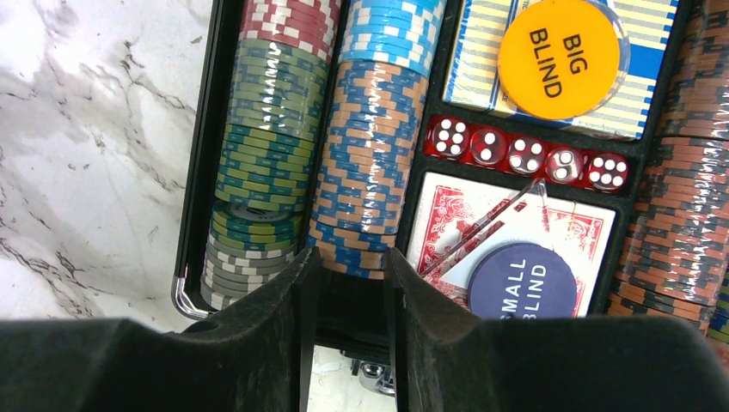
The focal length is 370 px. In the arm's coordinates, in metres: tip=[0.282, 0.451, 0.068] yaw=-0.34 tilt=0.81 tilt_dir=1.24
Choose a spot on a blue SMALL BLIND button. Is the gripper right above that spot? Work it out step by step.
Blue SMALL BLIND button: at (522, 281)
Spot straight below the gripper: (353, 254)
Gap right in the image ~ 0.073 m
Gap up in the image ~ -0.015 m
Image right, in the arm's axes = (cos(yaw), sin(yaw)) = (cos(-0.34), sin(-0.34)) = (0.943, -0.333)
Image up, in the arm's axes = (-sin(yaw), cos(yaw)) = (0.333, 0.943)
Move = gap right * image right + gap up * image up = 0.073 * (0.943, -0.333) + (-0.015) * (0.333, 0.943) = (0.064, -0.038) m
Goal = tip + move = (0.282, 0.451) + (0.064, -0.038) = (0.346, 0.413) m
Distance to move = sqrt(0.064**2 + (-0.038)**2) = 0.074 m
Lined up (within 0.02 m)? 0.074 >= 0.02, so no
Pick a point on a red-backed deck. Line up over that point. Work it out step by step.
Red-backed deck: at (594, 227)
Spot straight below the gripper: (353, 254)
Gap right in the image ~ 0.111 m
Gap up in the image ~ 0.007 m
Image right, in the arm's axes = (cos(yaw), sin(yaw)) = (cos(-0.34), sin(-0.34)) = (0.943, -0.333)
Image up, in the arm's axes = (-sin(yaw), cos(yaw)) = (0.333, 0.943)
Move = gap right * image right + gap up * image up = 0.111 * (0.943, -0.333) + 0.007 * (0.333, 0.943) = (0.107, -0.030) m
Goal = tip + move = (0.282, 0.451) + (0.107, -0.030) = (0.389, 0.421) m
Distance to move = sqrt(0.107**2 + (-0.030)**2) = 0.111 m
Lined up before moving (within 0.02 m)? 0.111 >= 0.02, so no
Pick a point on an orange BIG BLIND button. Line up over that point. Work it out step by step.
Orange BIG BLIND button: at (559, 56)
Spot straight below the gripper: (353, 254)
Gap right in the image ~ 0.085 m
Gap up in the image ~ 0.080 m
Image right, in the arm's axes = (cos(yaw), sin(yaw)) = (cos(-0.34), sin(-0.34)) = (0.943, -0.333)
Image up, in the arm's axes = (-sin(yaw), cos(yaw)) = (0.333, 0.943)
Move = gap right * image right + gap up * image up = 0.085 * (0.943, -0.333) + 0.080 * (0.333, 0.943) = (0.107, 0.047) m
Goal = tip + move = (0.282, 0.451) + (0.107, 0.047) = (0.389, 0.498) m
Distance to move = sqrt(0.107**2 + 0.047**2) = 0.117 m
Lined up before moving (within 0.02 m)? 0.117 >= 0.02, so no
